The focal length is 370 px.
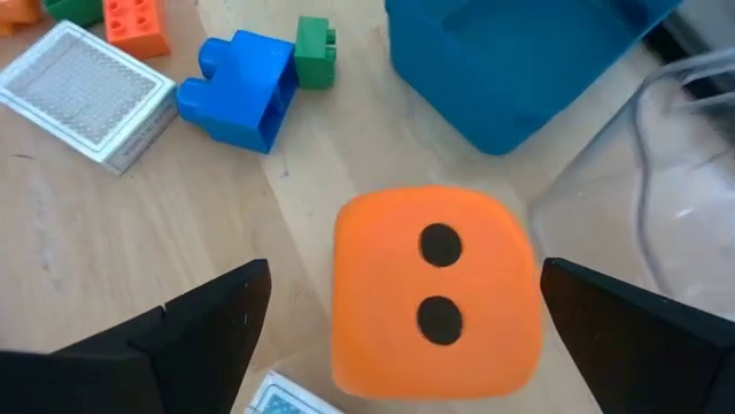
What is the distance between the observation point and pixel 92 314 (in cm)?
20.1

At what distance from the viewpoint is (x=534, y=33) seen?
0.925 feet

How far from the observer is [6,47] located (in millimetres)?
252

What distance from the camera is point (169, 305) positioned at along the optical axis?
0.074 meters

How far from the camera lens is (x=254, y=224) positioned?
0.222 meters

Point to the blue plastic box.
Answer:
(504, 69)

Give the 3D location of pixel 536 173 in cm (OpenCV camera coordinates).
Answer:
(11.0, -2.3, 24.4)

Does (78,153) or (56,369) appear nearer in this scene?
(56,369)

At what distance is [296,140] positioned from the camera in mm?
242

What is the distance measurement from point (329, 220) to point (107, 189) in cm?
13.6

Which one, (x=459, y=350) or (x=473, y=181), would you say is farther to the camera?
(x=473, y=181)

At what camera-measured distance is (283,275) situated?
214 mm

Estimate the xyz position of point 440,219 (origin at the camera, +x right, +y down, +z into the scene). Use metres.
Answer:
(0.027, 0.004, 0.144)

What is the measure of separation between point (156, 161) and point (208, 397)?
199 millimetres

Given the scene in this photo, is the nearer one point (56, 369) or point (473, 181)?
point (56, 369)

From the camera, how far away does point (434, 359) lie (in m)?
0.127

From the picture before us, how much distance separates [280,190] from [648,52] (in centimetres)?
29.6

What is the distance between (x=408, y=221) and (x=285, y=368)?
0.375 feet
